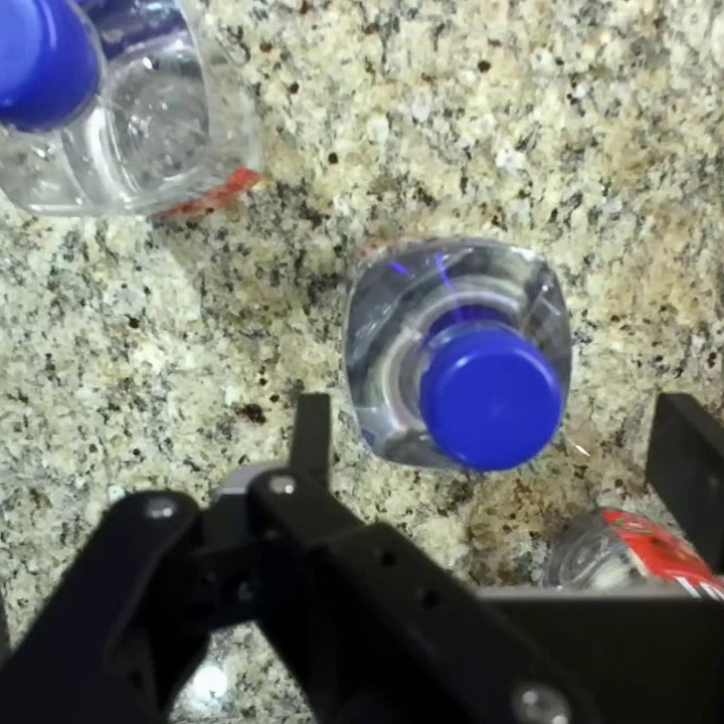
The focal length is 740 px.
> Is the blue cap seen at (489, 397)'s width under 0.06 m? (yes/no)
yes
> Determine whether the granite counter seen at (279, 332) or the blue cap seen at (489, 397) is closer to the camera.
the blue cap
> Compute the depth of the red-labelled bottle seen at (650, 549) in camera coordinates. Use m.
0.30 m
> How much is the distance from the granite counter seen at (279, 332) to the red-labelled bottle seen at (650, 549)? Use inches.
7 in
